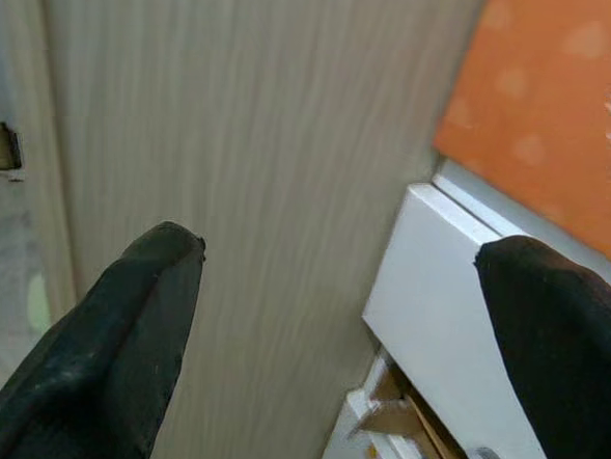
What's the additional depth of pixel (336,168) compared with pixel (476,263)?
about 183 mm
